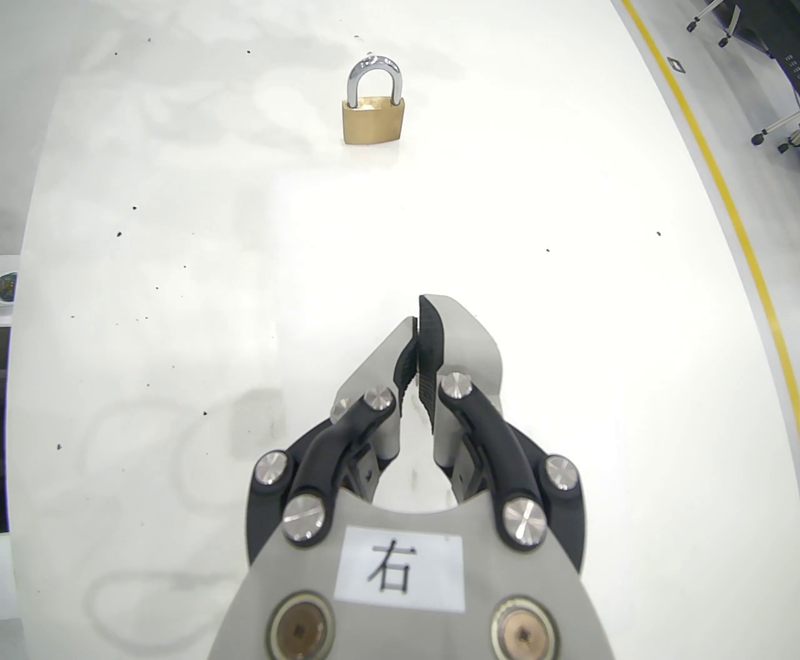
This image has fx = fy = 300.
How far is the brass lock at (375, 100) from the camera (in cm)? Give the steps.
Actual span ≈ 4.1 cm
Edges: (346, 100), (404, 100)
Span in pixels = 404 - 346 = 58 px
Depth = focal length * actual span / span in pixels = 300 * 4.1 / 58 = 21.2 cm
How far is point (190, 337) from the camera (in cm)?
18.1
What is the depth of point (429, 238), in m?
0.223
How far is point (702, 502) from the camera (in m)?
0.209
